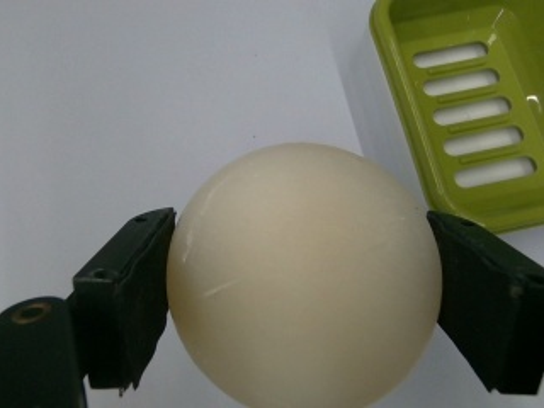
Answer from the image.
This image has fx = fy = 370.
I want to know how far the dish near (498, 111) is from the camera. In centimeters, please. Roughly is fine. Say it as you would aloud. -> Twenty centimetres.
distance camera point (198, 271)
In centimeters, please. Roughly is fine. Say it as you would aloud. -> Eight centimetres.
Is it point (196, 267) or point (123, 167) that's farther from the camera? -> Point (123, 167).
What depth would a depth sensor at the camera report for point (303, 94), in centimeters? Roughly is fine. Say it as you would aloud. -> Twenty-one centimetres.
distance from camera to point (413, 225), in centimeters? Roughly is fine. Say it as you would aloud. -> Nine centimetres.
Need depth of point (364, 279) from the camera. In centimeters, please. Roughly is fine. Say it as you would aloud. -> Eight centimetres.
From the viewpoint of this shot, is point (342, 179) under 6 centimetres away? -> No.
